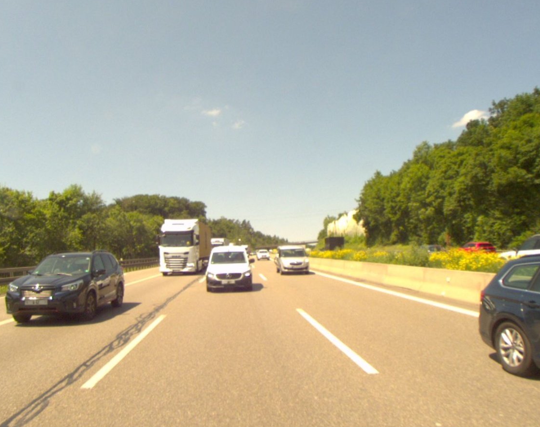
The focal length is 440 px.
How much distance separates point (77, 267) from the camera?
435 inches

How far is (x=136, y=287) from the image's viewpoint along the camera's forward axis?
68.2 feet

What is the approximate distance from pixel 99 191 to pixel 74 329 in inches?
1957

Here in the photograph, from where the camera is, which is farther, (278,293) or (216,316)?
(278,293)

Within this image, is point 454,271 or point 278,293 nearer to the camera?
point 454,271

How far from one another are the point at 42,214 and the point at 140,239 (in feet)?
139

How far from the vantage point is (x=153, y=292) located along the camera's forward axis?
18107 millimetres

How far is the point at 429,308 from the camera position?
11862 mm

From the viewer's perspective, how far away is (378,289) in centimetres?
1701

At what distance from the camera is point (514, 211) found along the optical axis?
46982 millimetres

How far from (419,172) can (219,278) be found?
56398mm

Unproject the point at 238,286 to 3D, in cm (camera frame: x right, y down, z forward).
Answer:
(-136, 299, 1744)

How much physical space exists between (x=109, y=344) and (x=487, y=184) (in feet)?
168

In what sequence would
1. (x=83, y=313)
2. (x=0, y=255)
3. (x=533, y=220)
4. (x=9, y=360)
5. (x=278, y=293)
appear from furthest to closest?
(x=533, y=220) > (x=0, y=255) > (x=278, y=293) > (x=83, y=313) > (x=9, y=360)

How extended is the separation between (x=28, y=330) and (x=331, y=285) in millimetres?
12623

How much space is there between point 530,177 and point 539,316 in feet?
140

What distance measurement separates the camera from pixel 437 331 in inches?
345

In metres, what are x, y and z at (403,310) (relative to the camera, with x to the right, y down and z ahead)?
(3.33, 2.53, 11.46)

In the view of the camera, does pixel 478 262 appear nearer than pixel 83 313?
No

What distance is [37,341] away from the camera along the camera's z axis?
8.19m

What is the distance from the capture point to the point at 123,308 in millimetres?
13036

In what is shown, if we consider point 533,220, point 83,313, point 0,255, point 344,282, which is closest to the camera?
point 83,313

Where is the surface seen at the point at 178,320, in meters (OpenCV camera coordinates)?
(-2.32, 2.66, 10.48)
